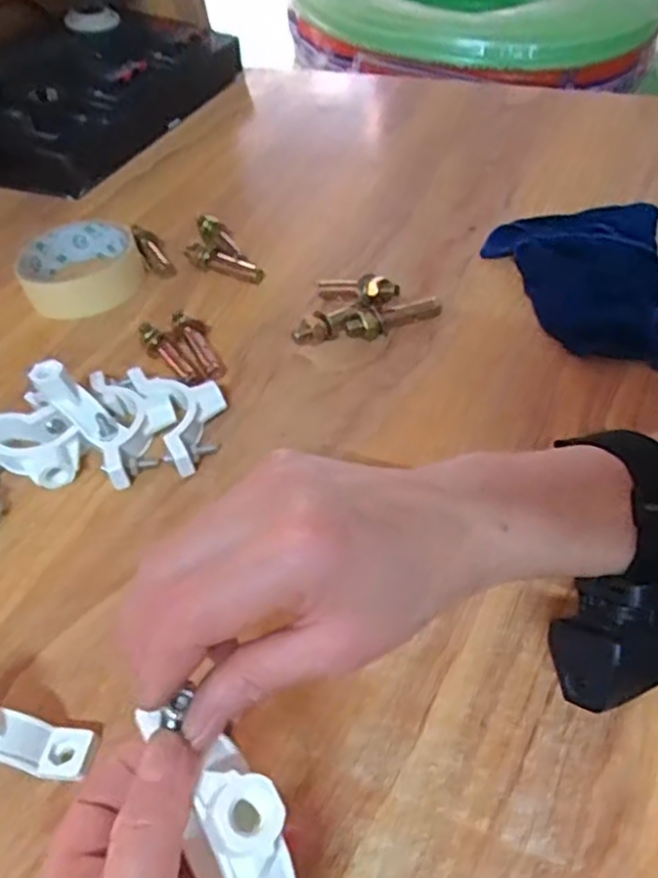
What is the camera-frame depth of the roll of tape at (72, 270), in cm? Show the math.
Edge pixels: (15, 269), (145, 269)
Actual size parallel to the image plane ≈ 9.7 cm
Apparent size = 145 - 15 = 130 px
Focal length ≈ 720 px
Depth = focal length × actual size / apparent size = 720 × 9.7 / 130 = 53.7 cm
